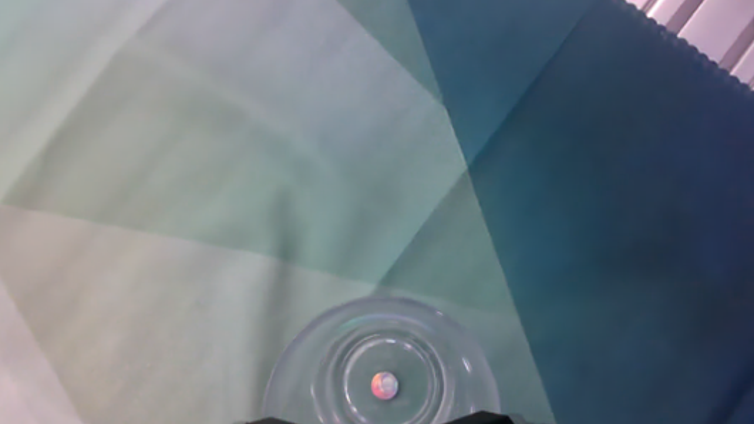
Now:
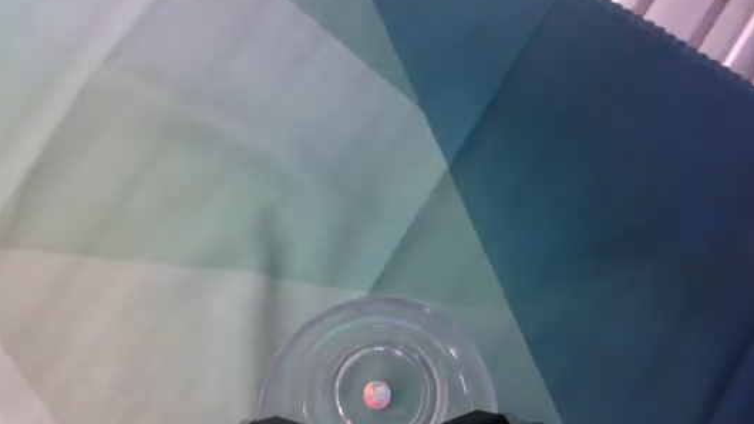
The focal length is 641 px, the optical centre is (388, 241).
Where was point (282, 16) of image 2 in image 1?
[316, 3]
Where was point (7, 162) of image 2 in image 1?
[34, 125]
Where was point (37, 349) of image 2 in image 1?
[48, 310]
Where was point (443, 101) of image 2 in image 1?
[467, 102]
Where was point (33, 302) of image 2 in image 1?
[48, 264]
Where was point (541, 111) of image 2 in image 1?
[565, 120]
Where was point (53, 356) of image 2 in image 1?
[63, 319]
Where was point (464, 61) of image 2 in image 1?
[492, 64]
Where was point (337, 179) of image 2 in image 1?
[356, 171]
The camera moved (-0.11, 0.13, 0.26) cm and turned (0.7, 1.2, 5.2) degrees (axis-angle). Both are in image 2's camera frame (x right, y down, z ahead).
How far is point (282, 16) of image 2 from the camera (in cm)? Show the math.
Match in image 1: (316, 3)
Lens distortion: small
Corrected for the turn = (316, 3) rotated by (-0.7, -1.2, -5.2) degrees = (282, 19)
Disparity in y = 19 - 16 = 3 px, too small to triangulate
Depth ≈ 42.1 cm
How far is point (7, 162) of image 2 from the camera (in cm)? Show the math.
Match in image 1: (34, 125)
Lens distortion: small
Corrected for the turn = (34, 125) rotated by (-0.7, -1.2, -5.2) degrees = (8, 165)
Disparity in y = 165 - 162 = 3 px, too small to triangulate
Depth ≈ 41.2 cm
